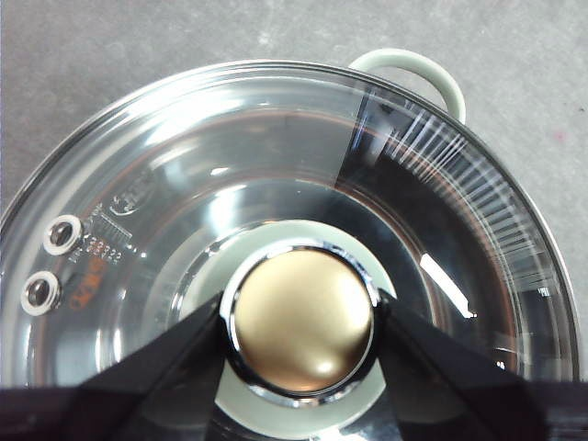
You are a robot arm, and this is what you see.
[request] From this vantage point, how far off is pixel (288, 269)?
[reply] 11 centimetres
[request] How much farther away does pixel (499, 58) sit than pixel (117, 155)?
[reply] 19 centimetres
[request] Check whether the distance from the camera to pixel (344, 17) is below 80 centimetres.
[reply] Yes
